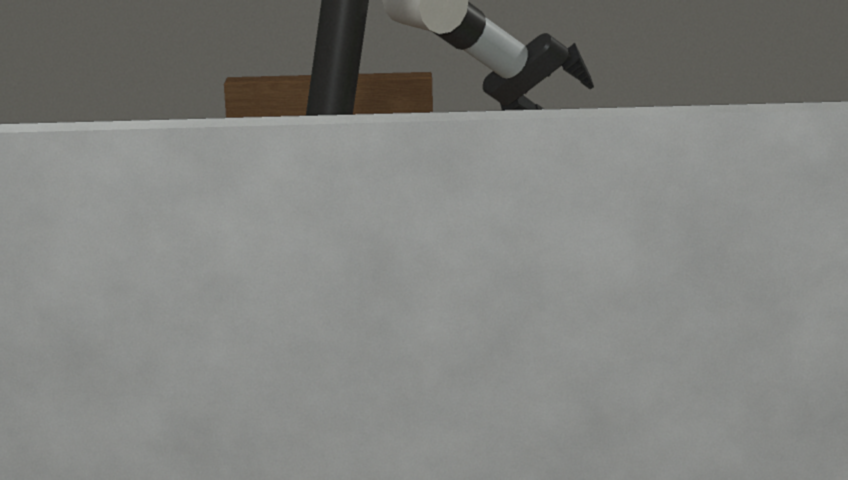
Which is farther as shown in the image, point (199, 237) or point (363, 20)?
point (363, 20)

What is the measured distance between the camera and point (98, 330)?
1.005 meters

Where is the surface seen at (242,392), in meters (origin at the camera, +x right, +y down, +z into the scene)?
(-0.115, 0.096, 1.021)

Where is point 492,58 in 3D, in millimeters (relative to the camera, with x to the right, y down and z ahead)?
(74, -196, 1747)

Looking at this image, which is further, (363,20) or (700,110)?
(363,20)

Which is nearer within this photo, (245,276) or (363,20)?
(245,276)

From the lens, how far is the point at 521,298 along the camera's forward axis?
3.289 ft

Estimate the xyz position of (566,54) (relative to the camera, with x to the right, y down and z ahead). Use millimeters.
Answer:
(157, -204, 1779)

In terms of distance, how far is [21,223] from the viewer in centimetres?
98.2

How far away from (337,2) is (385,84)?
2.427 meters

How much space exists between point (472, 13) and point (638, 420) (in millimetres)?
770

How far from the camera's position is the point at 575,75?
1.802 metres

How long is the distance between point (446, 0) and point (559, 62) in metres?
0.175

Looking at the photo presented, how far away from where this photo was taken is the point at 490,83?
1.801 metres

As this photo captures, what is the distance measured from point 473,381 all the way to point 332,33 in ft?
2.232

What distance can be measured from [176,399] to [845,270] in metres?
0.425

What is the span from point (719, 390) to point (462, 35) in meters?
0.768

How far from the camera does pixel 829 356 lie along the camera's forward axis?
101.8 centimetres

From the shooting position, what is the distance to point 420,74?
4063 mm

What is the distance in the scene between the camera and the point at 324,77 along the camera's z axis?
163.0 cm

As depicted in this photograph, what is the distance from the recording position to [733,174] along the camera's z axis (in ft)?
3.210
